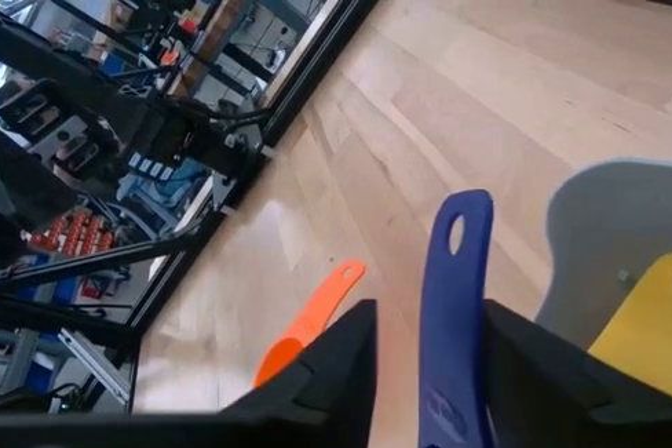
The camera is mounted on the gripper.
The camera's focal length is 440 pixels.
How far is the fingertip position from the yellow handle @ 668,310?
8.0 cm
